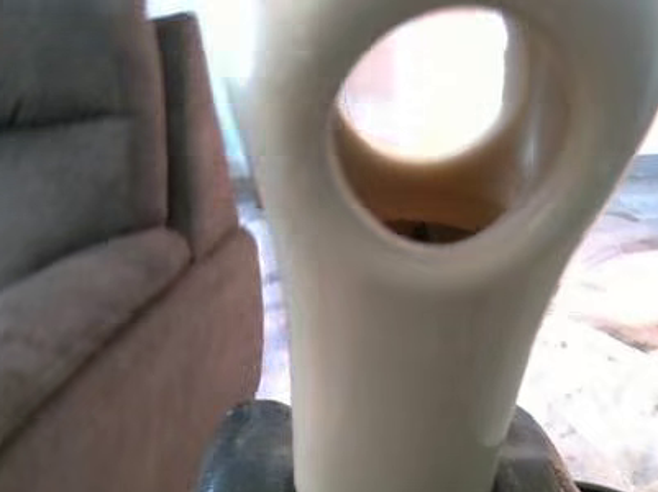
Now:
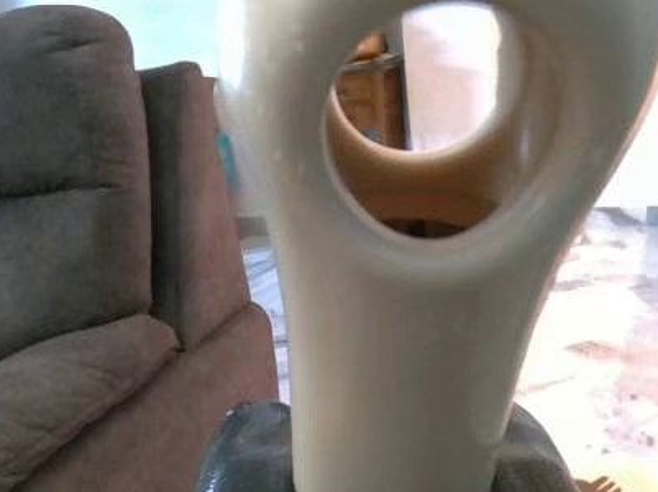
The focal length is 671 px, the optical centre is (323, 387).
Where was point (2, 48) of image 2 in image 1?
out of view
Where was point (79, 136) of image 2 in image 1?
[111, 71]
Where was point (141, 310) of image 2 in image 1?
[161, 223]
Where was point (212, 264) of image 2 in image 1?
[214, 188]
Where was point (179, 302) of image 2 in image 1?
[189, 217]
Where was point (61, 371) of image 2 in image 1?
[110, 268]
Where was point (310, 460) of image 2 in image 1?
on the gripper
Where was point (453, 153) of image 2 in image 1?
on the gripper
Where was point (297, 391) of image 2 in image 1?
on the gripper
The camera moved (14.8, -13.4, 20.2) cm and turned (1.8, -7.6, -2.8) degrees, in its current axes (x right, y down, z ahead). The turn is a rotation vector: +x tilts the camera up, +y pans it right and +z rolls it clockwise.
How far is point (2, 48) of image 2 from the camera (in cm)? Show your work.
Same point in image 1: out of view, so can't triangulate
Estimated depth ~ 83.2 cm
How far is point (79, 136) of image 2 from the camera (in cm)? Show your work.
Same point in image 1: (111, 71)
Lens distortion: small
Corrected for the turn = (111, 71) rotated by (-1.8, 7.6, 2.8) degrees = (222, 98)
Disparity in x = 222 - 79 = 143 px
Pixels from centre = 222 - 323 = -101 px
Depth = (focal length * move right - pixels from centre * move ahead) / disparity = (671 * 14.8 - (-101) * 20.2) / 143 = (9930.8 - (-2040.2)) / 143 = 11971 / 143 = 83.7 cm
